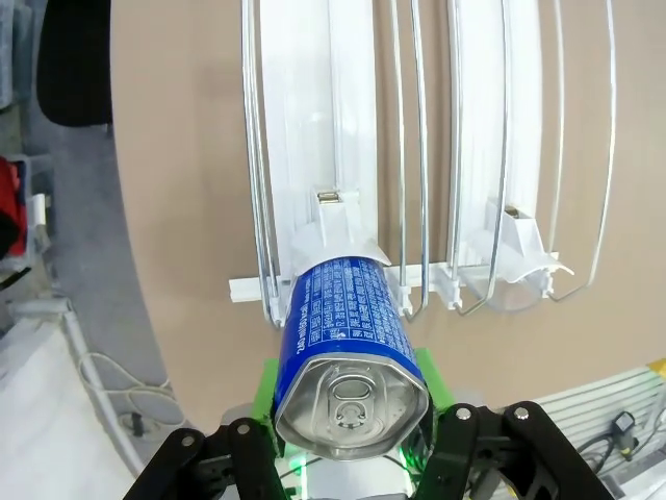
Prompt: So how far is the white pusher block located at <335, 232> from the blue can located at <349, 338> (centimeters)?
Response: It comes to 9.0 cm.

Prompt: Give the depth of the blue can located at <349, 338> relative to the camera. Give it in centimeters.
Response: Roughly 12.1 cm.

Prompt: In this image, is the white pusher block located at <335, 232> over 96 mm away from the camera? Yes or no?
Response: Yes.

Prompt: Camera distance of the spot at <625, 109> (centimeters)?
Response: Somewhere near 22.2 cm.

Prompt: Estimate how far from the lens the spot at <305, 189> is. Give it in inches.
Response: Roughly 8.8 in.

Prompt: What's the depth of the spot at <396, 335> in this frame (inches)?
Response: I'd say 5.1 in.

